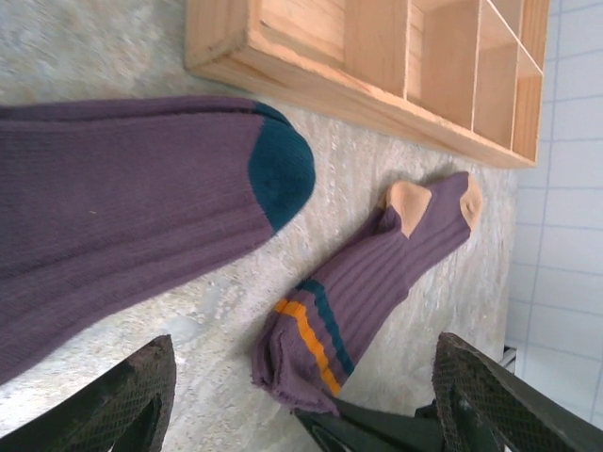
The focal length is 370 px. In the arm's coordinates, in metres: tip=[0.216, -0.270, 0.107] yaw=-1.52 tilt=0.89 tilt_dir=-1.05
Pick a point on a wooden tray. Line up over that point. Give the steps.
Wooden tray: at (443, 74)
Going straight down, the gripper lands at: (148, 289)
Offset right in the image ≈ 0.247 m
Offset up in the image ≈ 0.134 m
Image right, in the arm's axes = (cos(yaw), sin(yaw)) = (cos(-1.52), sin(-1.52)) = (0.051, -0.999)
Image up, in the arm's axes = (-sin(yaw), cos(yaw)) = (0.999, 0.051)
Move = offset right × image right + offset up × image up = 0.247 × (0.051, -0.999) + 0.134 × (0.999, 0.051) = (0.146, -0.240) m
Goal = tip + move = (0.216, -0.270) + (0.146, -0.240) = (0.362, -0.510) m
Length of the move = √(0.146² + (-0.240)²) = 0.281 m
Lined up before the move (within 0.02 m)? 0.281 ≥ 0.02, so no
